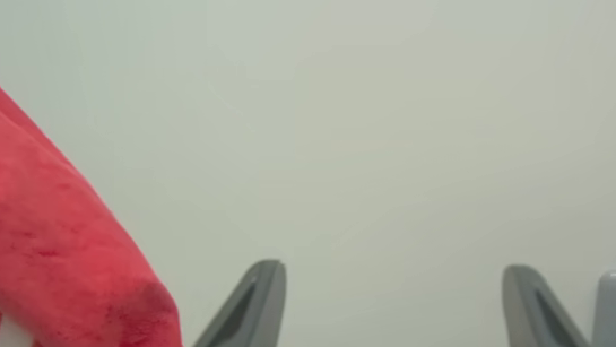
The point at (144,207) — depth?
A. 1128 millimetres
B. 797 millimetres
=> B
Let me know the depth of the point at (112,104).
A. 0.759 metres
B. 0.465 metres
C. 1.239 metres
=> A
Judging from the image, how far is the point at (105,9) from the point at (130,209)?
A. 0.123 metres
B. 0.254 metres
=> B
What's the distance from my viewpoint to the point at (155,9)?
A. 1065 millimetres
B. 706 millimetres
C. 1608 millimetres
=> B
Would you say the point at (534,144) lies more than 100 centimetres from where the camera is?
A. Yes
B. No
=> B
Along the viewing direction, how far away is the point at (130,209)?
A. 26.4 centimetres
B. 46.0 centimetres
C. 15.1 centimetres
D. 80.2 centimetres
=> D
